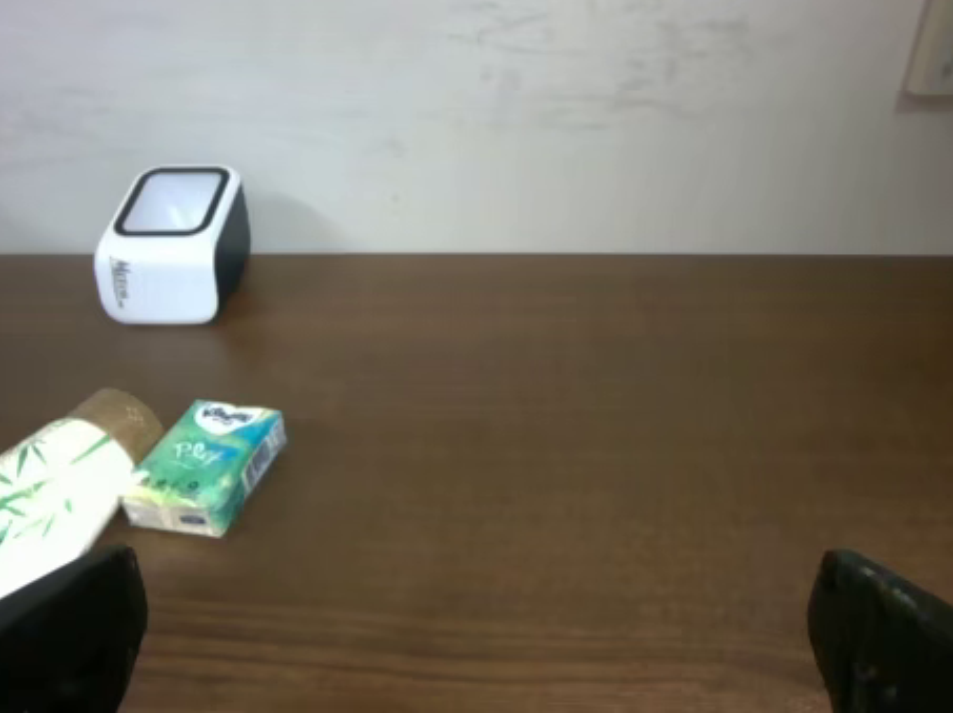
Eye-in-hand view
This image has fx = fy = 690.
**how far left or right do the fingers have to go to be in line with the teal packet
Use inches.**
Laterally, the teal packet lies away from the gripper tips by 5.2 in left.

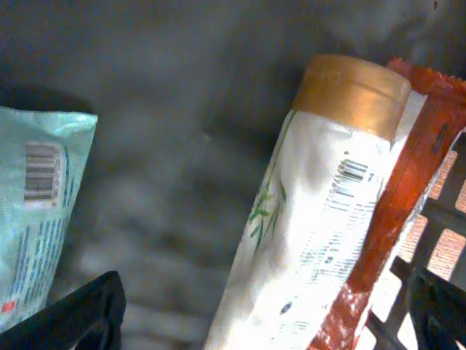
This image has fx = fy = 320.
**how far left or right do the fingers have to go to be in line with the teal packet
Use inches.**
Laterally, the teal packet lies away from the gripper tips by 3.8 in left.

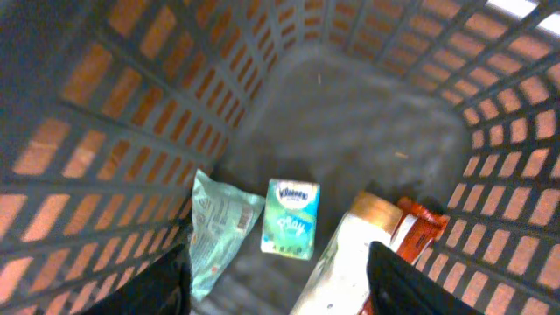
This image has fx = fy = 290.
**how far left or right do the fingers have to go to be in line with the teal packet at x=292, y=196
Use inches.**
Laterally, the teal packet at x=292, y=196 lies away from the gripper tips by 0.5 in right.

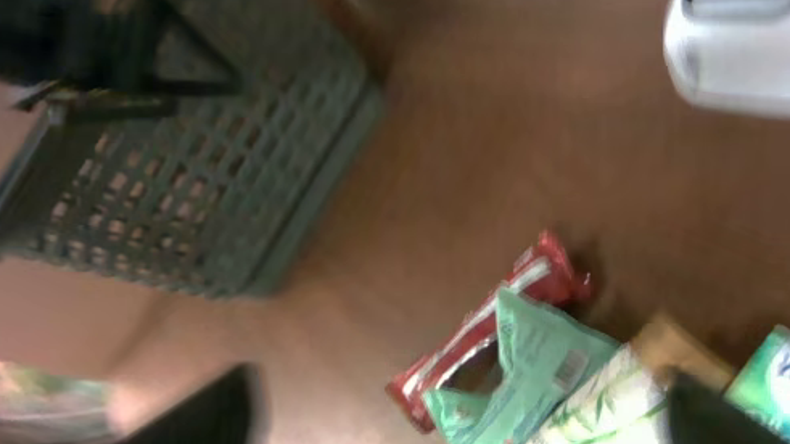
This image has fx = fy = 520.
**how far left or right do the fingers have to go to be in line with the teal packet at x=552, y=353
Use inches.**
Laterally, the teal packet at x=552, y=353 lies away from the gripper tips by 2.2 in right.

